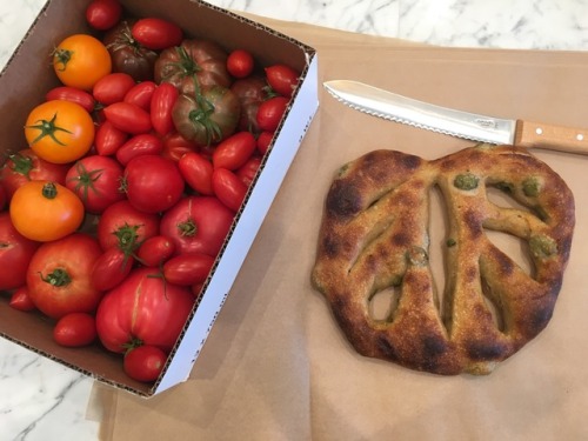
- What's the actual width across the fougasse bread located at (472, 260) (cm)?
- around 25.1 centimetres
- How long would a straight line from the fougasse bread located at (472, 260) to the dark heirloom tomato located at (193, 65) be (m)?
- around 0.326 metres
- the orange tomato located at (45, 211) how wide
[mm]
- around 67 millimetres
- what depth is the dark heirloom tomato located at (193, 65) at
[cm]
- around 81.1 centimetres
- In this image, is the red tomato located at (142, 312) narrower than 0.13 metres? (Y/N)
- Y
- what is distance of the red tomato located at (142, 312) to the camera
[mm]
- around 751 millimetres
